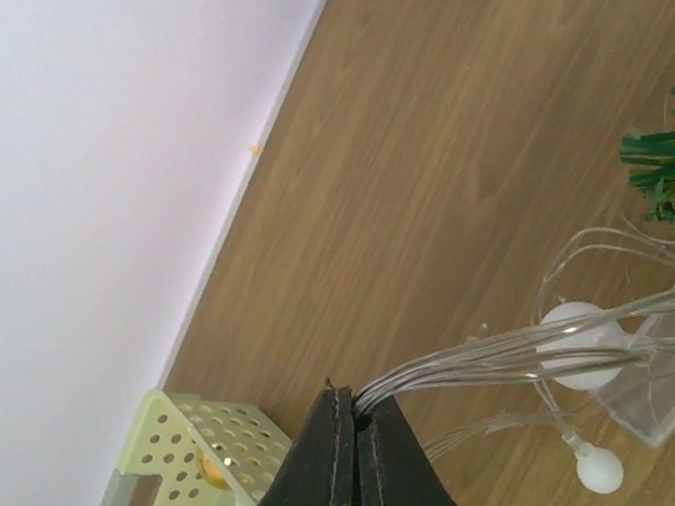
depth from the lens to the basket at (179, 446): 37.6 cm
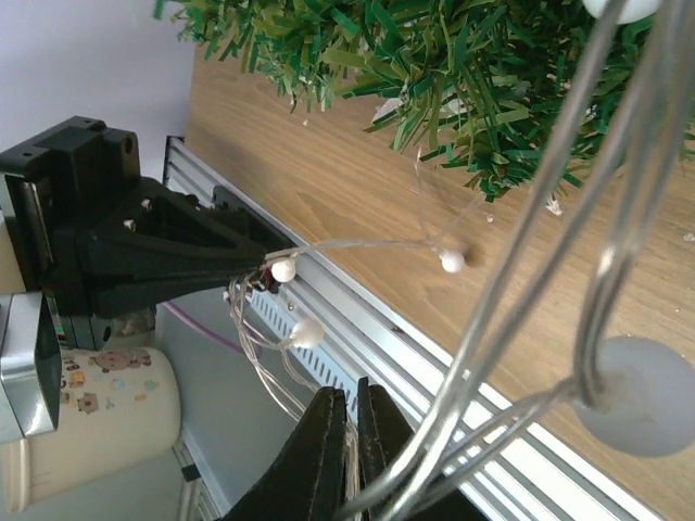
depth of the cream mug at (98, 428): 67.4 cm
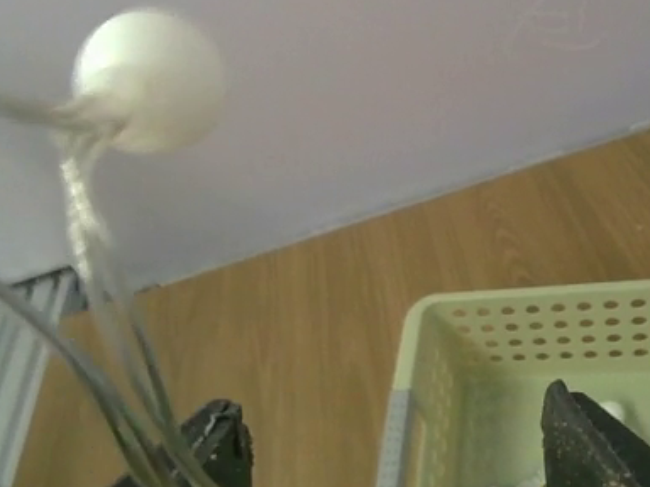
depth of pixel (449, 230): 54.8 cm
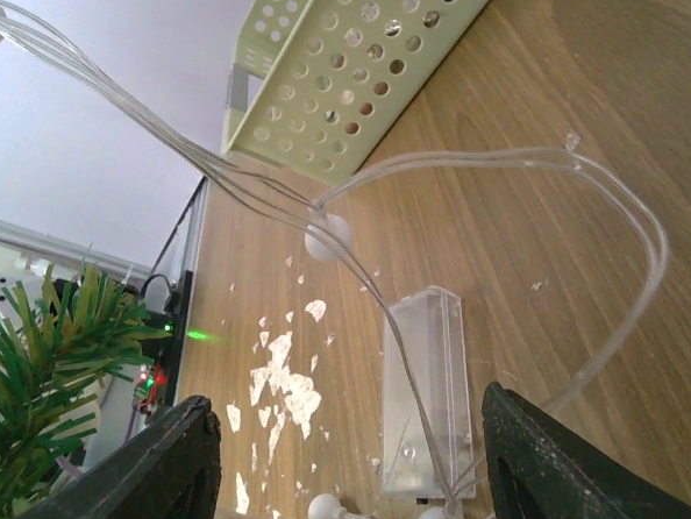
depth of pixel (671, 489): 10.9 cm
